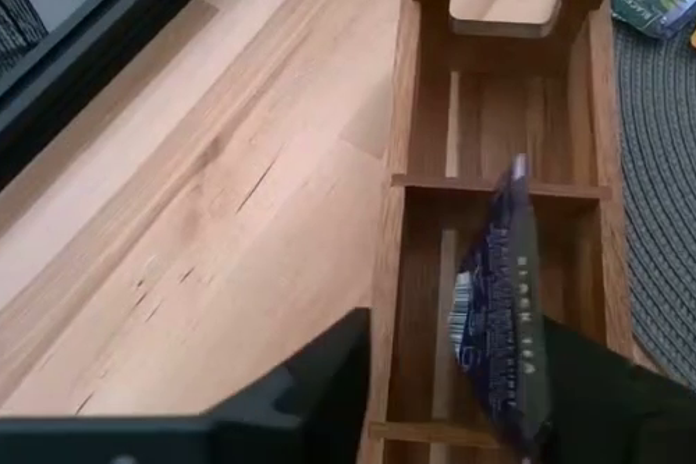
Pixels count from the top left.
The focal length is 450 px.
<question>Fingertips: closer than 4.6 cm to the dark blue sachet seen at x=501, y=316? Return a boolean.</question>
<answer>True</answer>
